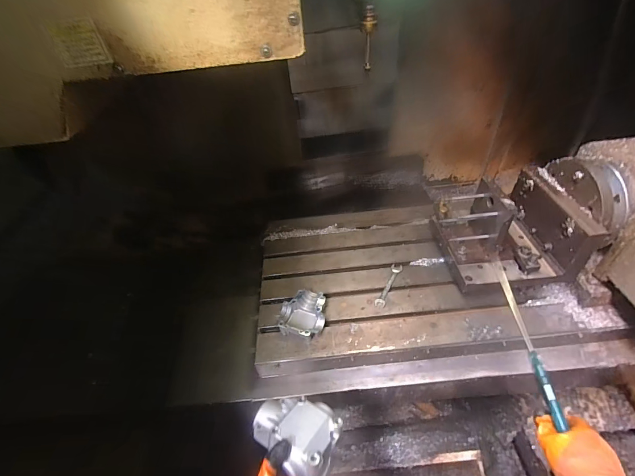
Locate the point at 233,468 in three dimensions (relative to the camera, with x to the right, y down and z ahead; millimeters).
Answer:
(-296, 818, 1137)

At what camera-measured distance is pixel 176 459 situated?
3.388 ft

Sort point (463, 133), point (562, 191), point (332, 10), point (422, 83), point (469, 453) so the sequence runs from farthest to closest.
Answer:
point (463, 133) → point (422, 83) → point (332, 10) → point (469, 453) → point (562, 191)

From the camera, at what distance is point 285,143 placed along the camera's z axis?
2066 millimetres

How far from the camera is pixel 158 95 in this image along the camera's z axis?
1.741 meters

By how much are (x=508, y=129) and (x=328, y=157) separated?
1126mm

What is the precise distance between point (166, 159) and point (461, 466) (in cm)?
218.2

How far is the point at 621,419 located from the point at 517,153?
1.506 metres

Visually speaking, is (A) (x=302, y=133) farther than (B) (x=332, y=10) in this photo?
Yes

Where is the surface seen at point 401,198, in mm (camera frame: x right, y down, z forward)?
(509, -239, 1941)

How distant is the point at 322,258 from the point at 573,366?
2.611 ft

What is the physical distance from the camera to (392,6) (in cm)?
143.2

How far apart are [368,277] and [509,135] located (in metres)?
1.582

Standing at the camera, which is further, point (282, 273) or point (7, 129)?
point (282, 273)

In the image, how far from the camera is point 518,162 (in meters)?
2.110

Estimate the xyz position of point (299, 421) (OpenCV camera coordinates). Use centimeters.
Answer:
(-3.3, 33.2, 57.9)

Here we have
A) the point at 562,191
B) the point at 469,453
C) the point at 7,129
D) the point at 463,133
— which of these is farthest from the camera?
the point at 463,133

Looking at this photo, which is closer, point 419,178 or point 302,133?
point 302,133

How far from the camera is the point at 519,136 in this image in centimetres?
198.2

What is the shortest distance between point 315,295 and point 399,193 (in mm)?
1147

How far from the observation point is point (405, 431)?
1.197 metres

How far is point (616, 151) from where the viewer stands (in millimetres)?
858

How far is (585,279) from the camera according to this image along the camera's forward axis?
899mm
